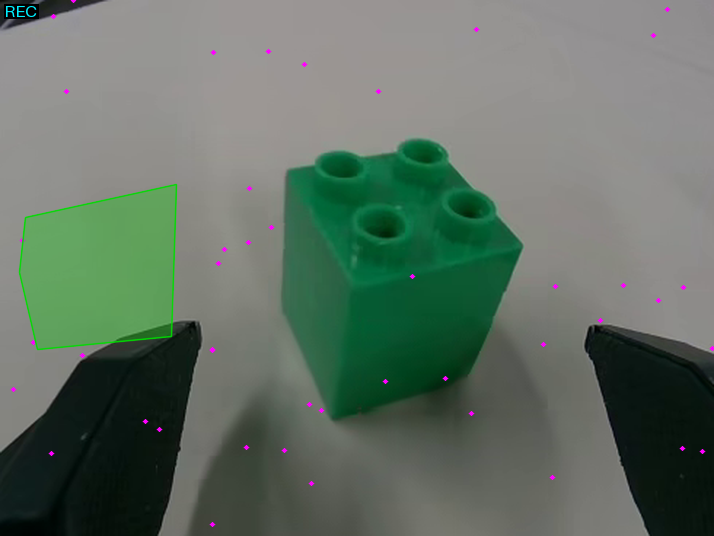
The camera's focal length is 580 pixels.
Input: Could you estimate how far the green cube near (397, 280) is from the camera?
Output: 9.1 cm
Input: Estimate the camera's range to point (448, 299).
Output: 10.0 cm
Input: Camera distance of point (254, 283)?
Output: 13.4 cm
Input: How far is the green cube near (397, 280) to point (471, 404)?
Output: 4.1 cm
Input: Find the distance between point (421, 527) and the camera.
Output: 9.8 cm
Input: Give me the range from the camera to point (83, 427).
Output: 6.2 cm
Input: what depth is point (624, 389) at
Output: 8.7 cm
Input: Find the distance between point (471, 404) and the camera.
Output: 11.7 cm
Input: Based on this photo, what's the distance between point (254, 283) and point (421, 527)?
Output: 6.5 cm
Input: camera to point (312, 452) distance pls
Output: 10.7 cm
